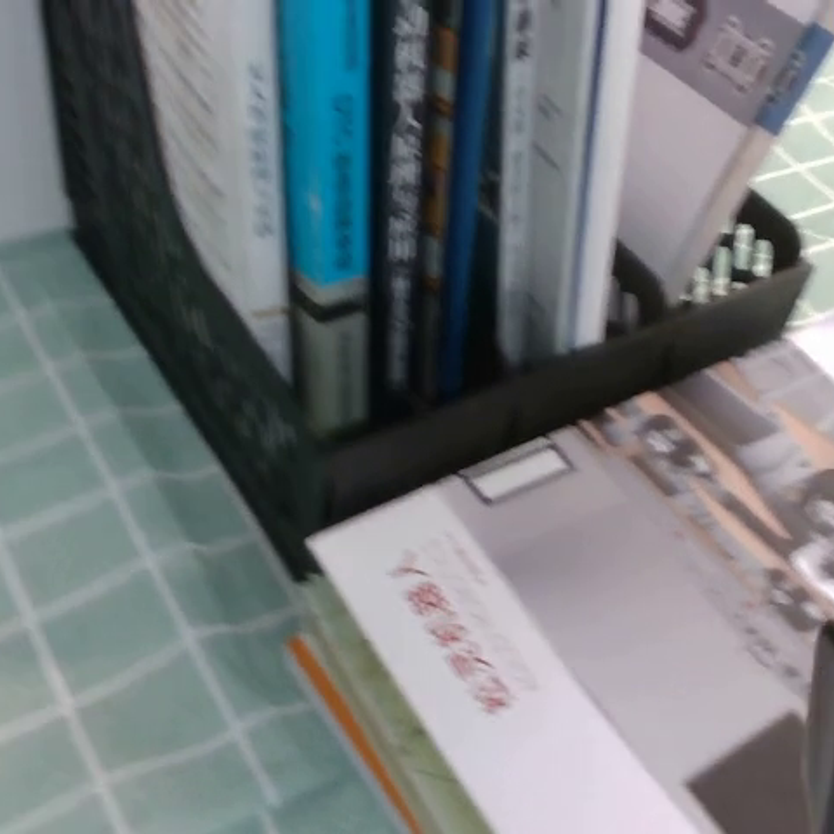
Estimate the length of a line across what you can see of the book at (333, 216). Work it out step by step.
Real span ≈ 2.7 cm
Edges: (289, 216), (369, 216)
Apparent span = 369 − 289 = 80 px
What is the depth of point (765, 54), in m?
0.438
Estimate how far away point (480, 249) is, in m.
0.398
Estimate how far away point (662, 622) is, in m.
0.380
